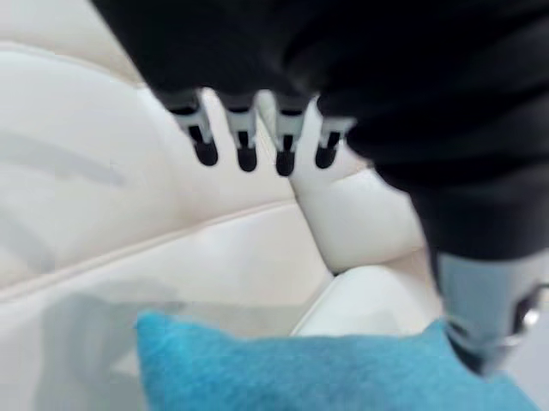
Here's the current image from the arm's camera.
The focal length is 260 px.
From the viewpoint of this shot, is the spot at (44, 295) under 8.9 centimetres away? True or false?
false
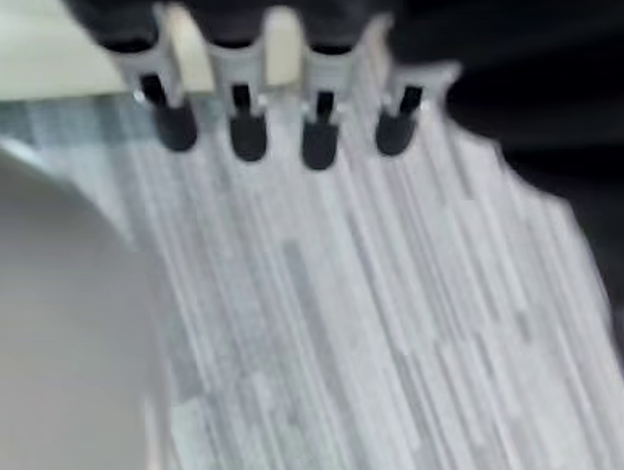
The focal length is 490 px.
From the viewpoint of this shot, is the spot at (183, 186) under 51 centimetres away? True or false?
false
